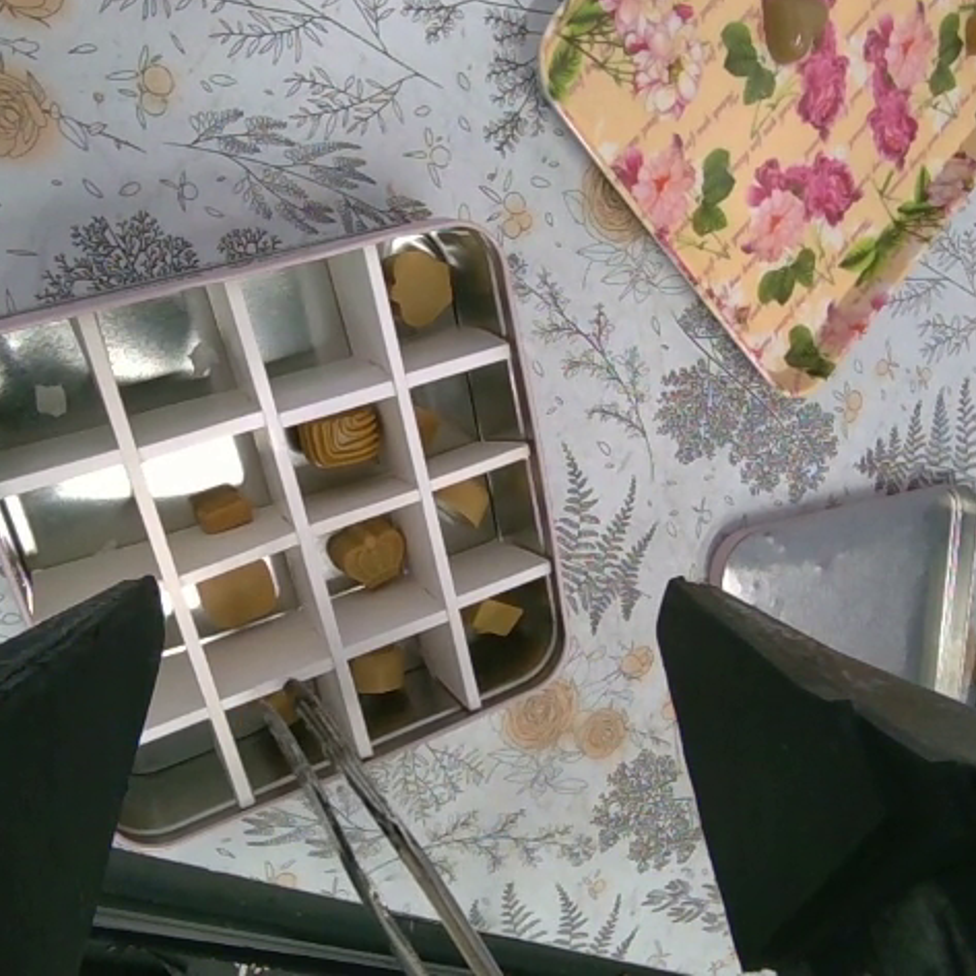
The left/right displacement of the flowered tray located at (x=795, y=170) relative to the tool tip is seventeen centimetres right.
